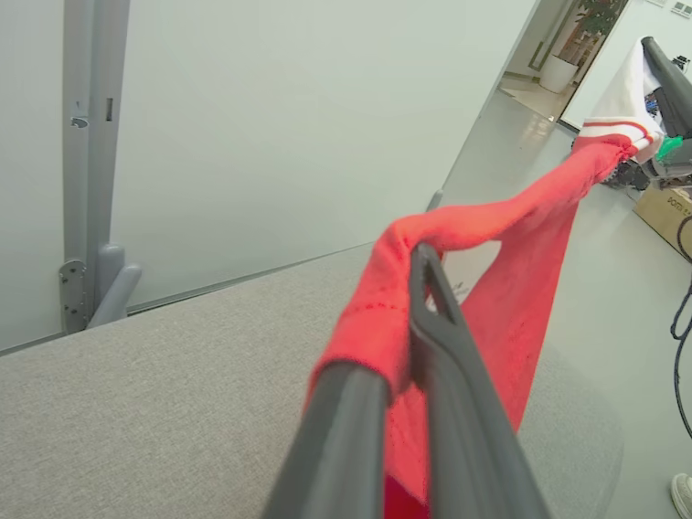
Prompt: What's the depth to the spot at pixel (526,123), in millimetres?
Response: About 4088 mm.

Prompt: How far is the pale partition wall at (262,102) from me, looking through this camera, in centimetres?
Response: About 79.2 cm.

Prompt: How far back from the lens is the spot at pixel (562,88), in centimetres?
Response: About 457.3 cm.

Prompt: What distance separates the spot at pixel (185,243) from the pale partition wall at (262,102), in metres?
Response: About 0.311 m.

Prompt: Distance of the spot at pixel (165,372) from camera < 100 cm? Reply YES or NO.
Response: YES.

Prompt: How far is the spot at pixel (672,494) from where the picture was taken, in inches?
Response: About 42.3 in.

